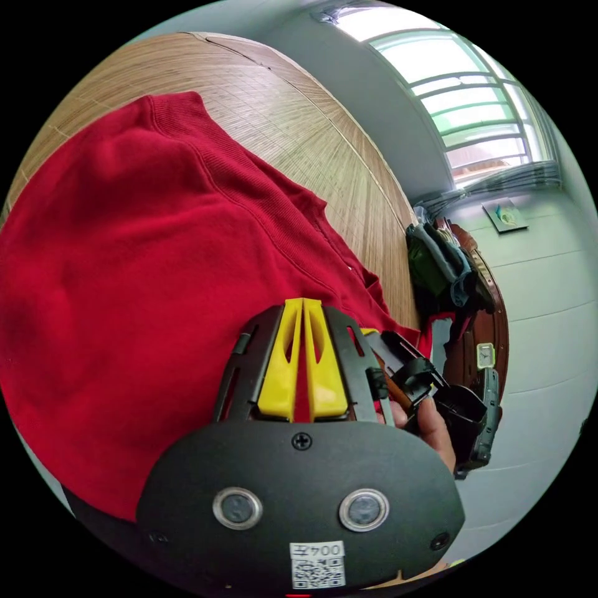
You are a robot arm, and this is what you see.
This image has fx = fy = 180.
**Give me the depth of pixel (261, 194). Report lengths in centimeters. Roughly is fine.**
17 cm

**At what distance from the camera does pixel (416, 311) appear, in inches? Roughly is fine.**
30 in

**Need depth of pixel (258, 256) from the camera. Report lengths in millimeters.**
156 mm

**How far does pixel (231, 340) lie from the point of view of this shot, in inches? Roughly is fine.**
5 in

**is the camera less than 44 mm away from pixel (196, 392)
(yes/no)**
No

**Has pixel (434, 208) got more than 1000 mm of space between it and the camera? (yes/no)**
Yes

